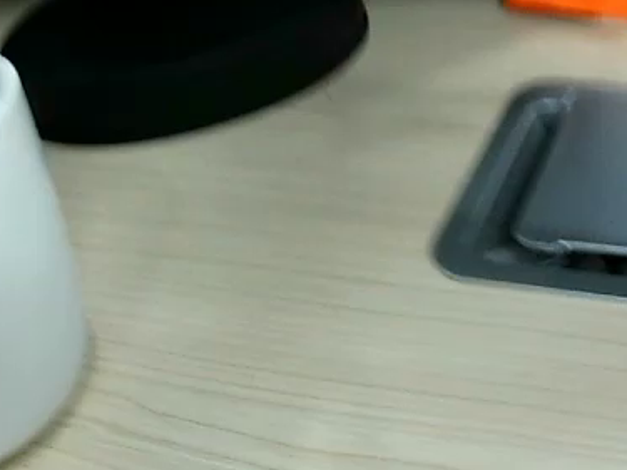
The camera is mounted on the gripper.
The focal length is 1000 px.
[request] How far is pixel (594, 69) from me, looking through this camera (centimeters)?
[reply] 35.6 cm.
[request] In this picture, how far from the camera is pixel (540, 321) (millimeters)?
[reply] 247 mm.
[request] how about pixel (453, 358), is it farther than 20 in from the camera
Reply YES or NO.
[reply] NO.
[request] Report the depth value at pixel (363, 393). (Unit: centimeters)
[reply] 23.8 cm.
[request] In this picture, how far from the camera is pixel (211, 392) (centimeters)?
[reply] 24.8 cm.
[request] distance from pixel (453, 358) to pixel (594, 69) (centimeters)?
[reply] 16.3 cm.
